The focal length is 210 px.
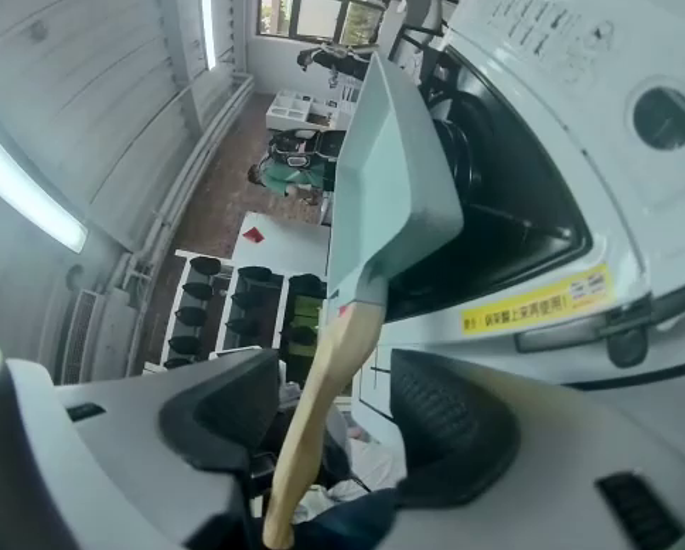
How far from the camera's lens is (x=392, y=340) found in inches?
7.59

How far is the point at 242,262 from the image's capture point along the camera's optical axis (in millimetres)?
1702

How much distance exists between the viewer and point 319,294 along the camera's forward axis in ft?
5.984

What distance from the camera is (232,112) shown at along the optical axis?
2.682 metres

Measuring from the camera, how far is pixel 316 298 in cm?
186.1

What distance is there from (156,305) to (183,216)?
1150mm

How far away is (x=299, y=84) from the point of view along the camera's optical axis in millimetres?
3034

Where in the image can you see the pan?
(391, 172)

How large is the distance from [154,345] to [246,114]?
3.908 meters

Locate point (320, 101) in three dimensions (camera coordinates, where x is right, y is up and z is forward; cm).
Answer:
(-37.6, 308.9, 306.6)

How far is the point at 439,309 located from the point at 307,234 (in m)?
1.890

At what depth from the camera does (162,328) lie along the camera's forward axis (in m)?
1.861

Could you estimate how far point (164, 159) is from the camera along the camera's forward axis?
194.2 centimetres

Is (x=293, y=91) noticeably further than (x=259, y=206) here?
Yes

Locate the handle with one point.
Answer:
(317, 387)

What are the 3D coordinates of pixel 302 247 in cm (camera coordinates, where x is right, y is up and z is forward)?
(-36.6, 24.7, 189.3)

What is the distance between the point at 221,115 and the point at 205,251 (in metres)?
2.097

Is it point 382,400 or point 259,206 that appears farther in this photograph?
point 259,206
